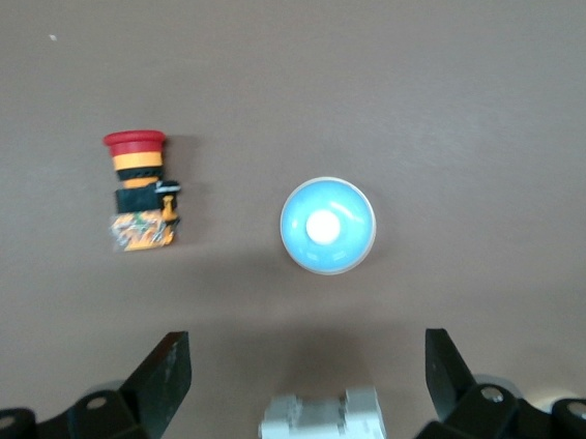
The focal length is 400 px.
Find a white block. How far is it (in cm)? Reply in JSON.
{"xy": [321, 418], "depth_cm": 25.3}
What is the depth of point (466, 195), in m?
0.277
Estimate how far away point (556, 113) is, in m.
0.274
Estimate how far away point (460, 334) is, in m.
0.275
